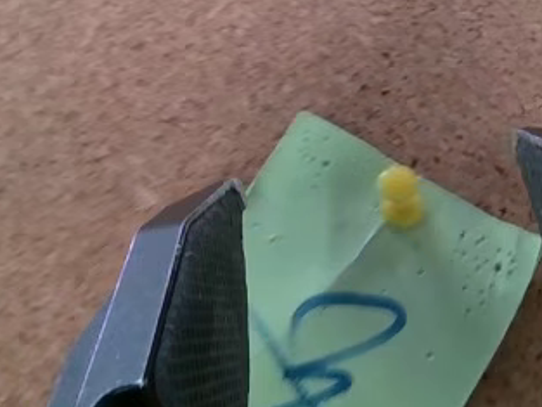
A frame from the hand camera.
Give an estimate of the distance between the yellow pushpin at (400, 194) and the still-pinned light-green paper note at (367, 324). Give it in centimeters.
Just about 2.6 cm.
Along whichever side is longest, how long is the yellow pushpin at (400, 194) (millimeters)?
Looks like 13 mm.
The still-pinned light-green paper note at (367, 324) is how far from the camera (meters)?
It's roughly 0.130 m from the lens.
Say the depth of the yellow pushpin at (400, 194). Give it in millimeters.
It's about 132 mm away.
